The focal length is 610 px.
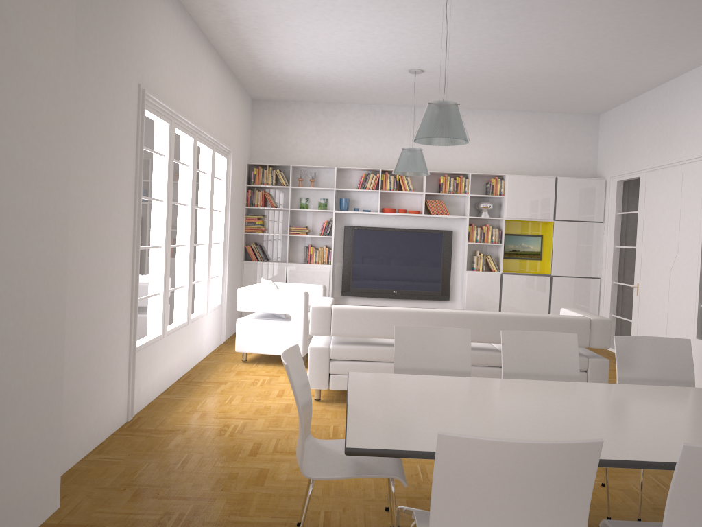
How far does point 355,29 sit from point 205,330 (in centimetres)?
365

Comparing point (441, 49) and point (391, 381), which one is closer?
point (391, 381)

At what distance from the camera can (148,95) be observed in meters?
4.68

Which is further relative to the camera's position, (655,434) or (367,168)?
(367,168)

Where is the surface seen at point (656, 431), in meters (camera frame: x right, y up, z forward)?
(1.26, -0.75, 2.52)

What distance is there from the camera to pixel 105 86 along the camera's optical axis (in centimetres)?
392

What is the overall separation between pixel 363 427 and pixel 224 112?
579cm

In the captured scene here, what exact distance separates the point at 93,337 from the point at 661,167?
664 centimetres

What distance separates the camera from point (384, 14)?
5557 mm

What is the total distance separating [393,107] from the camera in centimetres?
940

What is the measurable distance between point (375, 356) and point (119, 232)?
7.69 ft

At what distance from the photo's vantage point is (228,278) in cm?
813

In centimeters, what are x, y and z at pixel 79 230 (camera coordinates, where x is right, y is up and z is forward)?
(-163, 12, 365)

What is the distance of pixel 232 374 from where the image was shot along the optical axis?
623cm

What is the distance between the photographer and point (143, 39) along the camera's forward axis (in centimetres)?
457

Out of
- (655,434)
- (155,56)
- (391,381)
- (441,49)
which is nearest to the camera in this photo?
(655,434)

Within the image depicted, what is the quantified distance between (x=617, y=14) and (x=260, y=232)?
18.4ft

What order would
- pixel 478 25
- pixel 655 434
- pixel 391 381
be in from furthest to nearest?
pixel 478 25 > pixel 391 381 > pixel 655 434

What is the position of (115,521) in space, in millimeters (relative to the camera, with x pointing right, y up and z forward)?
(-1173, -1349, 3028)

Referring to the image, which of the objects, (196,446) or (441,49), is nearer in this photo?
(196,446)

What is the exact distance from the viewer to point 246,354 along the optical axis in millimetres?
6796

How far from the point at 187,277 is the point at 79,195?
8.49 feet

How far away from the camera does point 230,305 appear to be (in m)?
8.35
